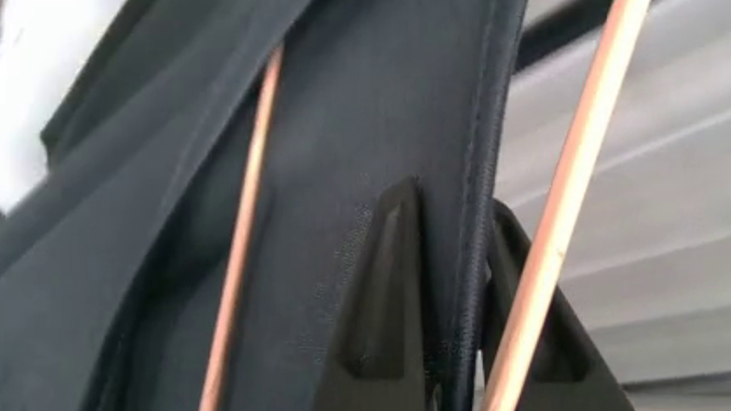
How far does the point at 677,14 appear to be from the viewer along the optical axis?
31.76 inches

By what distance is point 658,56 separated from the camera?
0.86 meters

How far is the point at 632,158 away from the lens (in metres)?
0.98

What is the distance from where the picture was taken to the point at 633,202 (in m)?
1.05

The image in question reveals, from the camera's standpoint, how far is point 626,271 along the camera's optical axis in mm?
1170

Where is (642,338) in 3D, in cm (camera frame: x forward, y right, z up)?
(128.6, 65.7, -31.5)

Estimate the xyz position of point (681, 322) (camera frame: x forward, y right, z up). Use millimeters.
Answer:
(1200, 700, -260)

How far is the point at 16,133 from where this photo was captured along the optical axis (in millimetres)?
1016

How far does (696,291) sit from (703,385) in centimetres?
24.8

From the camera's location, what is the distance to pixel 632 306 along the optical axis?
4.042ft

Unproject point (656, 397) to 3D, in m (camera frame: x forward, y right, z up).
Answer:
(1.215, 0.656, -0.433)

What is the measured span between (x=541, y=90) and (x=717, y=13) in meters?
0.29

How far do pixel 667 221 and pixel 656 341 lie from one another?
1.259 feet

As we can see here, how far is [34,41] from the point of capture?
3.552 feet

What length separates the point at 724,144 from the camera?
0.90m
